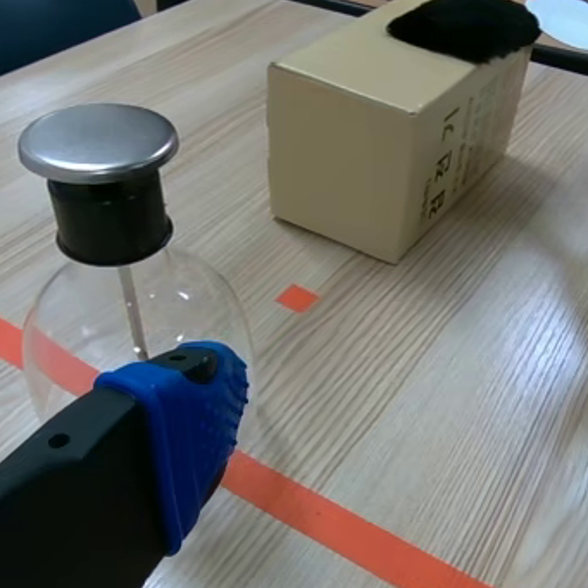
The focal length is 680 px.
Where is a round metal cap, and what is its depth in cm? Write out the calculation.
Pixel: (83, 143)
Opposite edges: (19, 143), (178, 143)
Span in the image = 178 - 19 = 159 px
Actual span ~ 4.8 cm
Depth = focal length * actual span / span in the image = 680 * 4.8 / 159 = 20.5 cm
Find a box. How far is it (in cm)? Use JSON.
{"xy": [387, 126], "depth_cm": 36.8}
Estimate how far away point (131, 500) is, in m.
0.099
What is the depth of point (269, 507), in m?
0.298
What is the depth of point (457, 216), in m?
0.466
